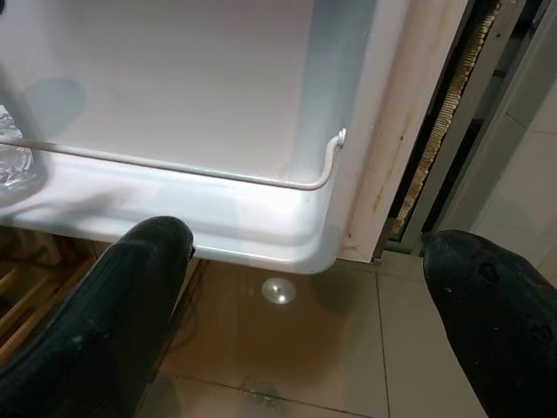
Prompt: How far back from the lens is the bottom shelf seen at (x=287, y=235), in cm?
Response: About 23.1 centimeters

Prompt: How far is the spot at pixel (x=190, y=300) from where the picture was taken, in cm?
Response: About 93.4 centimeters

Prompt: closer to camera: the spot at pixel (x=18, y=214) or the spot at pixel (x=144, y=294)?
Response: The spot at pixel (x=144, y=294)

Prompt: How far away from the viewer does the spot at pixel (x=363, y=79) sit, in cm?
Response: About 15.6 centimeters

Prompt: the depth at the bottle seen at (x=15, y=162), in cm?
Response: About 23.3 centimeters

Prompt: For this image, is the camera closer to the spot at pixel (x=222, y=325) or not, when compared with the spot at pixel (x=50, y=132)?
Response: No

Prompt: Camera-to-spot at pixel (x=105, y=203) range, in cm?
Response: About 24.0 centimeters

